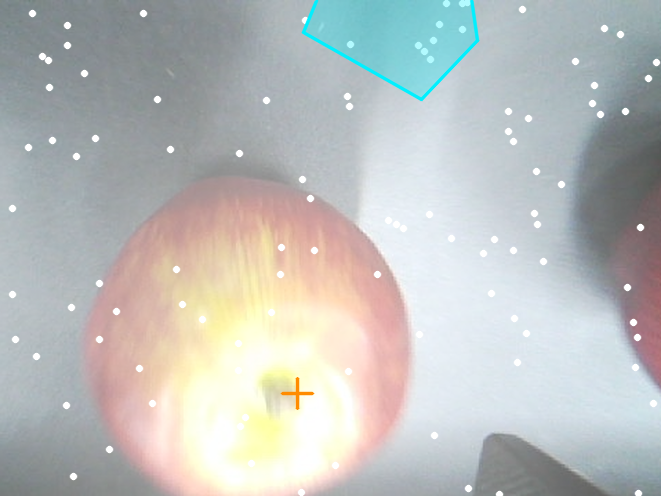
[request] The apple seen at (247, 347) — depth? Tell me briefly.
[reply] 128 millimetres.
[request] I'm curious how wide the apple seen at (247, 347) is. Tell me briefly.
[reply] My estimate is 69 millimetres.
